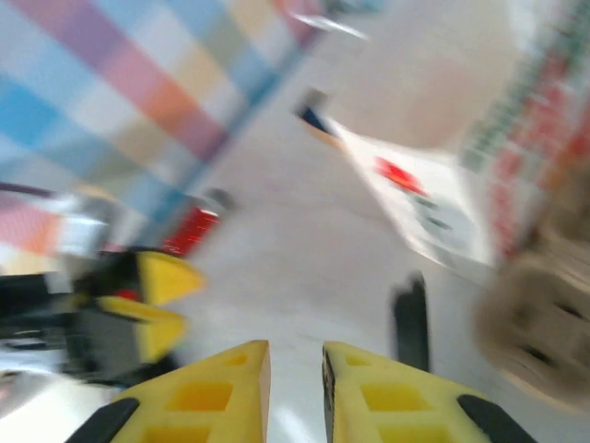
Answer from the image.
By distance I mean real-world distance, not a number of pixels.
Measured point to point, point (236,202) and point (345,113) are 0.449 metres apart.
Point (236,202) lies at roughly 0.673 metres from the camera.
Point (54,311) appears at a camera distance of 0.279 metres.
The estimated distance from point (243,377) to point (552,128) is 0.287 metres.
